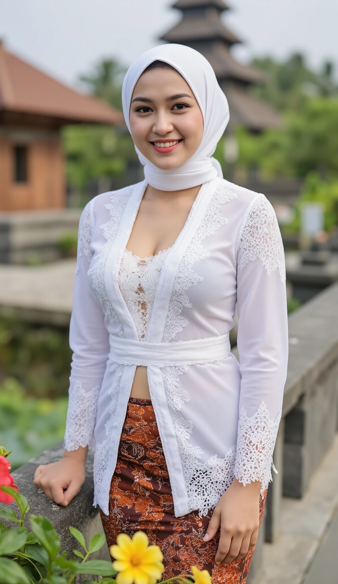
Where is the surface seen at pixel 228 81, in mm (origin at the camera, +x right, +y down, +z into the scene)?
(2198, -7749, 22312)

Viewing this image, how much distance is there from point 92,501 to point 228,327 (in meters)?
0.63

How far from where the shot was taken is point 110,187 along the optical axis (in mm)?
29953

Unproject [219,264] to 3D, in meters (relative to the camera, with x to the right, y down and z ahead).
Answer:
(0.11, -0.06, 1.32)

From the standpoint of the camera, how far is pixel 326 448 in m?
3.54

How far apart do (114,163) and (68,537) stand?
27305 mm

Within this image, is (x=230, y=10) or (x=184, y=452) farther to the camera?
(x=230, y=10)

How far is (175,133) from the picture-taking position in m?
1.36

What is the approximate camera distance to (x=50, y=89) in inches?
473

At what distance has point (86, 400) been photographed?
1.56 meters

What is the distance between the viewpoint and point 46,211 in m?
12.9

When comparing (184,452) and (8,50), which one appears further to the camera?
(8,50)

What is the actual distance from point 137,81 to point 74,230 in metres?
12.0

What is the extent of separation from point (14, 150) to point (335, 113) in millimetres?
15276

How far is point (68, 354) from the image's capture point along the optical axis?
7277 mm

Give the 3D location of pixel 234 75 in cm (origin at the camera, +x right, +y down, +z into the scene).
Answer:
(234, -777, 2181)

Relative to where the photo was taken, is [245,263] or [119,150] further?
[119,150]

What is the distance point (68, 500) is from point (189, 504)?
1.13 feet

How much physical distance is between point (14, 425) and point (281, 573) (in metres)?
2.76

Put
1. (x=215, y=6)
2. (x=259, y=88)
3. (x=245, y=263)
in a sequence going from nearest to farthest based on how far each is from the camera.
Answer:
(x=245, y=263) < (x=215, y=6) < (x=259, y=88)

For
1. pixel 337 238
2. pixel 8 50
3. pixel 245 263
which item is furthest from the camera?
pixel 8 50

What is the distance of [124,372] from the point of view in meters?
1.41

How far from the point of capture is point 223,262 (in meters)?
1.33
